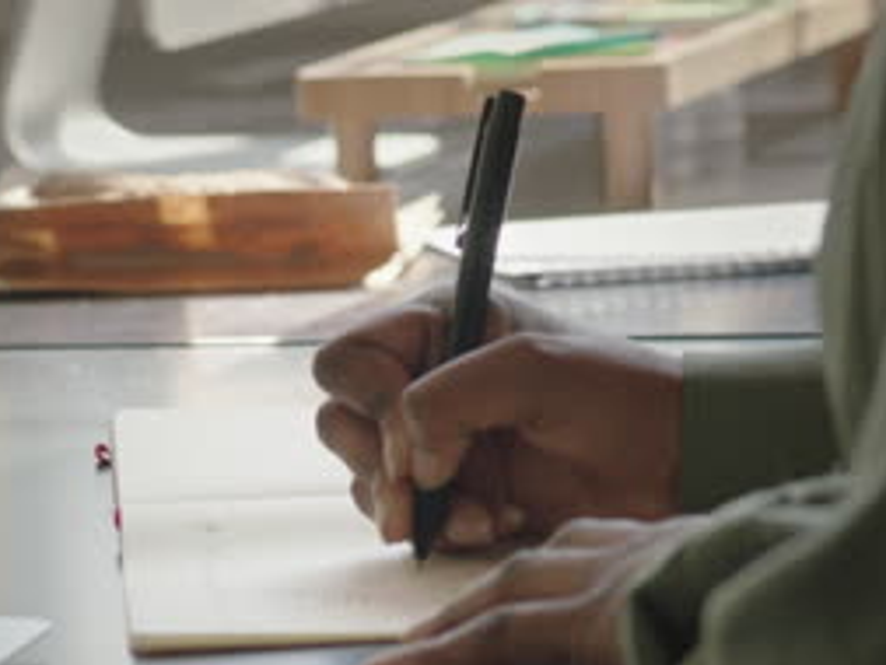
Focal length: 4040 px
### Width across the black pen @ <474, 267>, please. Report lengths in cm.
About 0.9 centimeters.

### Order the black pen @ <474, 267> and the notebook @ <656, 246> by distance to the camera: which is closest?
The black pen, I think.

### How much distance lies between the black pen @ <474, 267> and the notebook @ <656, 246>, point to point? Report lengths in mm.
Close to 408 millimeters.

